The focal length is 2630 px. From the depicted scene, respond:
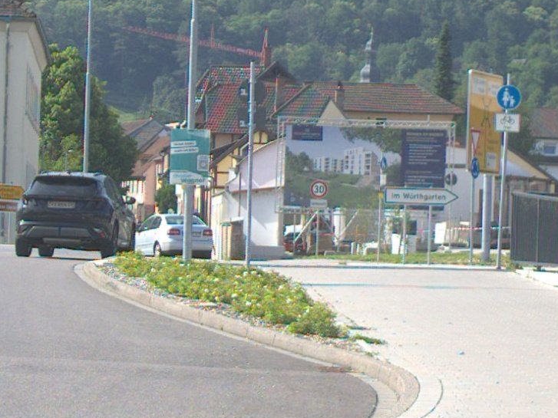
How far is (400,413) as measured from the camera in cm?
1804

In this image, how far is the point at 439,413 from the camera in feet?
55.2

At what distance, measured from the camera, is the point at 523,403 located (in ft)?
57.3

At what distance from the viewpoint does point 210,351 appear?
22670 mm

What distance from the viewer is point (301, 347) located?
23.9m

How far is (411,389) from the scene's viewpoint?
20.1 metres

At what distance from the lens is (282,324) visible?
25692 millimetres

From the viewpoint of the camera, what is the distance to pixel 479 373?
20344 millimetres
